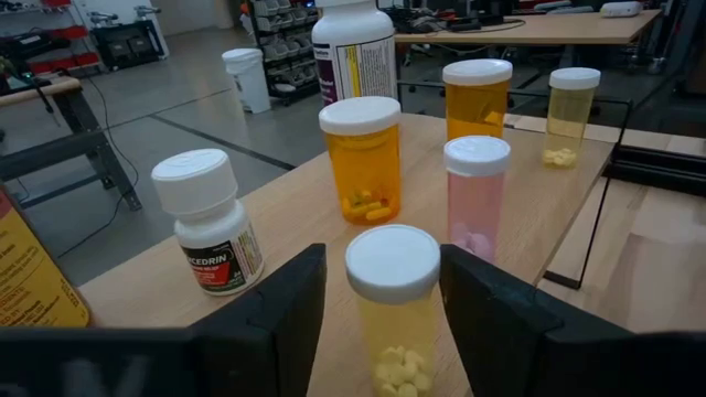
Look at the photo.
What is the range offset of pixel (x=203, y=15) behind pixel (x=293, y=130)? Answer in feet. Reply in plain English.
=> The extra depth of pixel (x=203, y=15) over pixel (x=293, y=130) is 8.1 feet.
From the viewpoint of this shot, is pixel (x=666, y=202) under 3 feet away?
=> Yes
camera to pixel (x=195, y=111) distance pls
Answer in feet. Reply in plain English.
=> From the look of it, pixel (x=195, y=111) is 13.1 feet from the camera.
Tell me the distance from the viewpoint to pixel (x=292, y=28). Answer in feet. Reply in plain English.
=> The estimated depth of pixel (x=292, y=28) from the camera is 11.8 feet.
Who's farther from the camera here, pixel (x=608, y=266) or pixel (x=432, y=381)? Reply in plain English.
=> For pixel (x=608, y=266) versus pixel (x=432, y=381), the deeper object is pixel (x=608, y=266).
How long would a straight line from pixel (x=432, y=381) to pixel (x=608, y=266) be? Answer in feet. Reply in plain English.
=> The straight-line distance between pixel (x=432, y=381) and pixel (x=608, y=266) is 1.1 feet.
